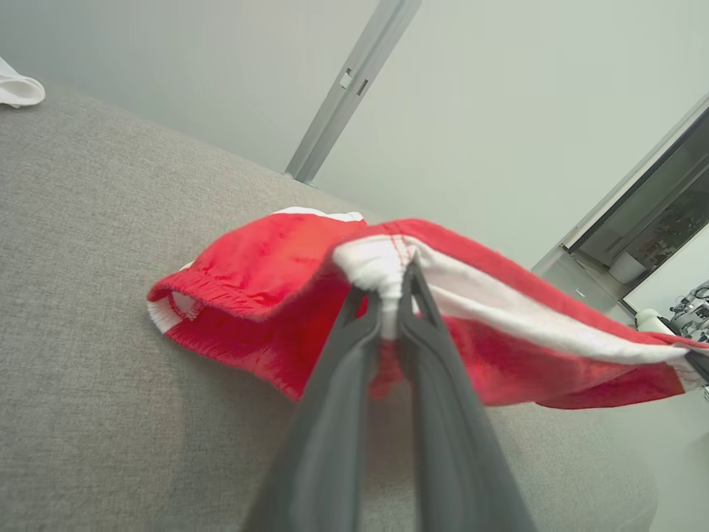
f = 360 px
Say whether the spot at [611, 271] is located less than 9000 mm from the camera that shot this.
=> Yes.
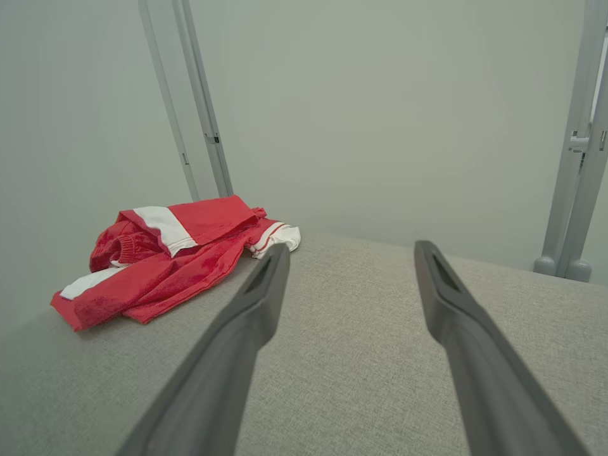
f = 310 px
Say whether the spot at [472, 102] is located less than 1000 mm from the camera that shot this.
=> Yes.
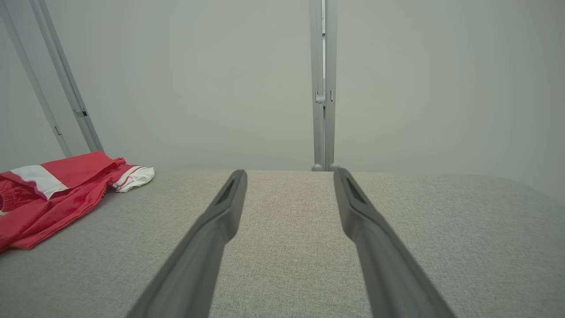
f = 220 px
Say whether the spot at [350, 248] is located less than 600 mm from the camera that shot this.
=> Yes.
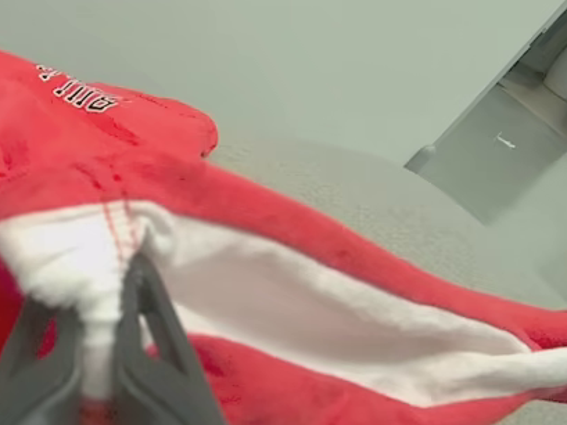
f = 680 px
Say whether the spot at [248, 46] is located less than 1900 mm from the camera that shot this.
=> Yes.
